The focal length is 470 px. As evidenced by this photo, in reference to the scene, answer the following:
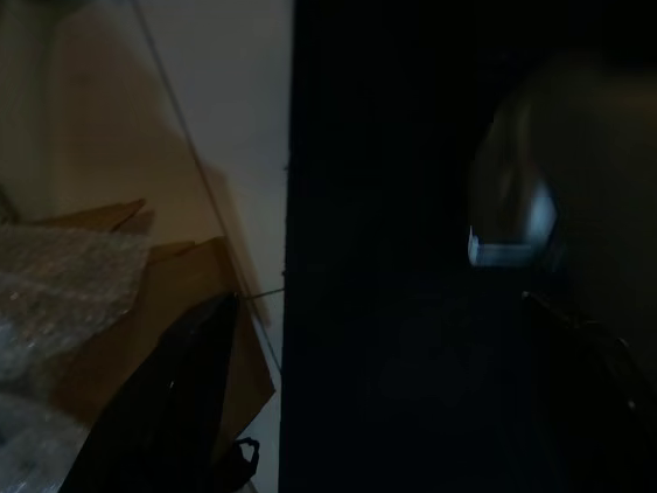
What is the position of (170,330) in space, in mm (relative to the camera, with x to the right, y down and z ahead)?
(-29, 15, 86)

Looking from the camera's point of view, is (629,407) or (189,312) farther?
(189,312)

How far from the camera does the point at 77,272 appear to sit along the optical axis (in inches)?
17.13

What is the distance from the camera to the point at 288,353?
74.6 cm

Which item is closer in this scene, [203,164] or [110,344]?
[110,344]

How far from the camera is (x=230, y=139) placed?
65.2 centimetres

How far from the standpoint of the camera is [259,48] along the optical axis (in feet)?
1.994

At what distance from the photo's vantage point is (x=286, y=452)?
81.8 cm

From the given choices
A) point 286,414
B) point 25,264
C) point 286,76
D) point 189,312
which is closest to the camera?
point 189,312

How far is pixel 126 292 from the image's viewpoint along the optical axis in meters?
0.443

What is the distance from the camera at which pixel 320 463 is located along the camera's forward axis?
814 mm

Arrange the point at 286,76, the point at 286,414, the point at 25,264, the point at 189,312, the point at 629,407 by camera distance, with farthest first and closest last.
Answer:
the point at 286,414, the point at 286,76, the point at 25,264, the point at 189,312, the point at 629,407

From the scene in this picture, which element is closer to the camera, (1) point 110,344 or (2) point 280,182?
(1) point 110,344

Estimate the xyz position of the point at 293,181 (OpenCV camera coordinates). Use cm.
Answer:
(-4.7, -8.9, 65.0)

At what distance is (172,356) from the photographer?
0.255 ft

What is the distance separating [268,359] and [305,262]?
0.187 metres

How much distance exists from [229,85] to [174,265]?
10.11 inches

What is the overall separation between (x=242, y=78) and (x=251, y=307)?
1.099ft

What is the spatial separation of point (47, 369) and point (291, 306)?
1.203ft

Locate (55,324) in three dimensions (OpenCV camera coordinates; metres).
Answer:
(-0.229, 0.065, 0.397)

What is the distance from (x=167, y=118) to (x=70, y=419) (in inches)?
16.52

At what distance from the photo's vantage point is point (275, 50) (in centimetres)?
60.4

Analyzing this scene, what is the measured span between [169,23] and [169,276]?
1.105ft
